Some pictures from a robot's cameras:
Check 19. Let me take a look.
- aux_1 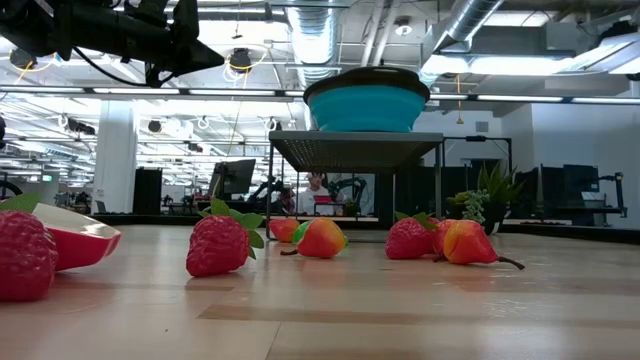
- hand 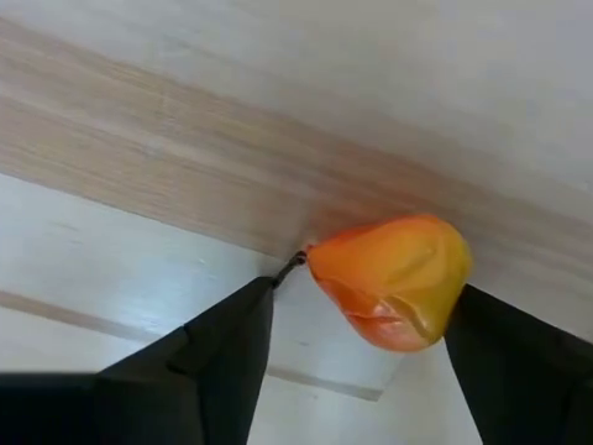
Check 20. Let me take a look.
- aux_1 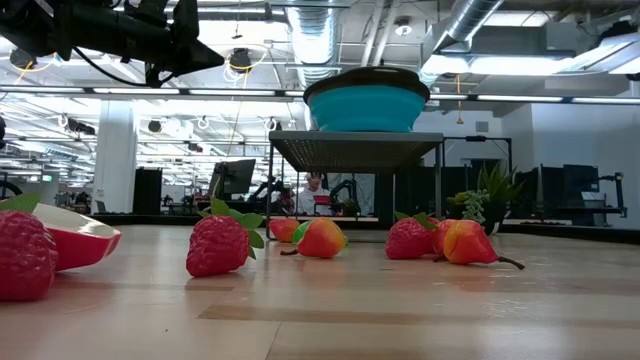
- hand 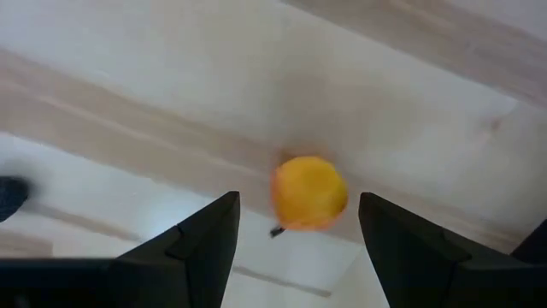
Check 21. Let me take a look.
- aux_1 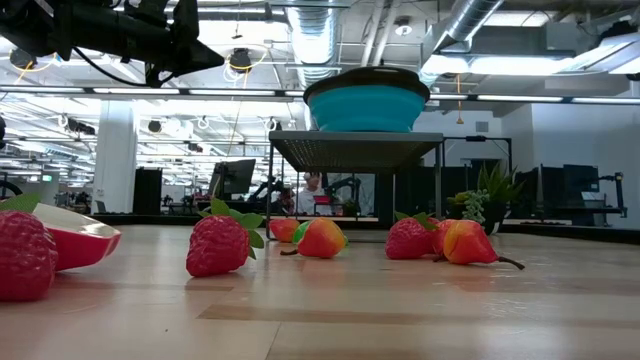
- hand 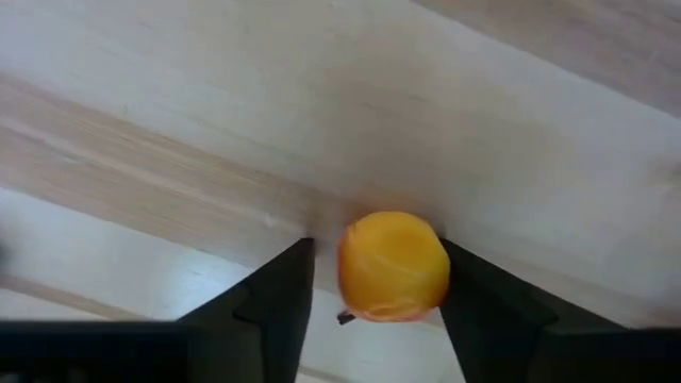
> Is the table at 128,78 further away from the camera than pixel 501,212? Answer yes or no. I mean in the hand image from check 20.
no
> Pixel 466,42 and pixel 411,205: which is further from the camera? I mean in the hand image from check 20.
pixel 411,205
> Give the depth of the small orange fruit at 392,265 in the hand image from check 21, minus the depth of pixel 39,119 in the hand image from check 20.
-1.3 inches
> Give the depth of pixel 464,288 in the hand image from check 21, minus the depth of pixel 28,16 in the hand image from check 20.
-0.8 inches
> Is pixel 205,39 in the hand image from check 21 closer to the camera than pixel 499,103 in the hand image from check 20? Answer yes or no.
yes
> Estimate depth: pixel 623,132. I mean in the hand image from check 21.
3.7 inches
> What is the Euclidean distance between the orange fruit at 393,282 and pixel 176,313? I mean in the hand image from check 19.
2.6 inches
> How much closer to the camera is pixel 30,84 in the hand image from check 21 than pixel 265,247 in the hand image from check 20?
2.2 inches
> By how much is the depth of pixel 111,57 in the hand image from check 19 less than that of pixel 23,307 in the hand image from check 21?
1.8 inches
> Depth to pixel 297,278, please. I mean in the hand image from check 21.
3.2 inches
